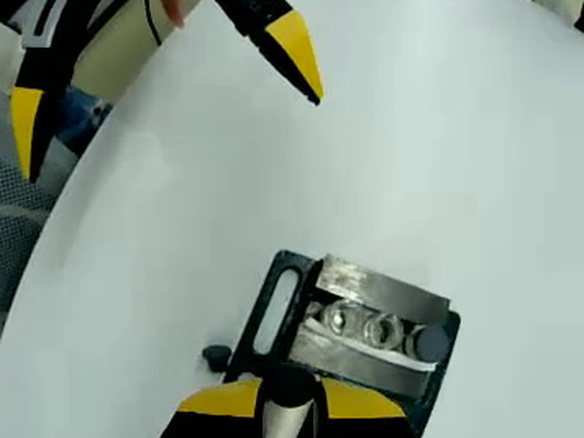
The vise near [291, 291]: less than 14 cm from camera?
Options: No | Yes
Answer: No
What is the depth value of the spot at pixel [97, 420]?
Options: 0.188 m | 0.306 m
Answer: 0.188 m
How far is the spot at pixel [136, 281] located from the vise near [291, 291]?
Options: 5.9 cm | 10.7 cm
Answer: 10.7 cm
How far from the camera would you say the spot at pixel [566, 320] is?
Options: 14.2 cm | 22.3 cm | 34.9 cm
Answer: 22.3 cm
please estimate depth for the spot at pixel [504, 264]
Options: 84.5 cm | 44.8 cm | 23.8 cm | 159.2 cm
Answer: 23.8 cm
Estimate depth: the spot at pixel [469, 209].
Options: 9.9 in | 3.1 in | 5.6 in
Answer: 9.9 in
